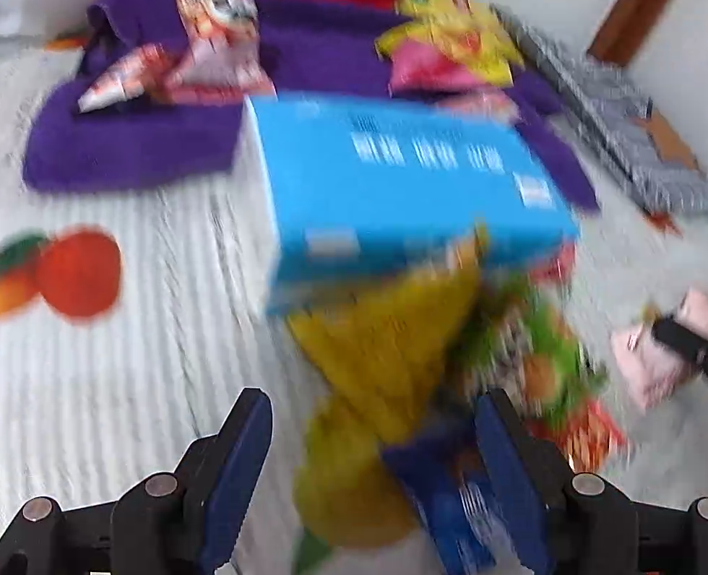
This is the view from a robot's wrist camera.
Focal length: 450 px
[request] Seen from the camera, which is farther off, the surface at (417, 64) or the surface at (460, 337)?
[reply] the surface at (417, 64)
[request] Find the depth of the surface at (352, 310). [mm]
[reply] Around 171 millimetres.
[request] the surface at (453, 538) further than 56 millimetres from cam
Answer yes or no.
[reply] yes
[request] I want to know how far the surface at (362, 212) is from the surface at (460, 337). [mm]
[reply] It comes to 61 millimetres.
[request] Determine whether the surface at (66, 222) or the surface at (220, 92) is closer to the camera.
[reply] The surface at (66, 222) is the nearer one.
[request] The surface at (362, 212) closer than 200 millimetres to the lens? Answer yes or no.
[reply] yes
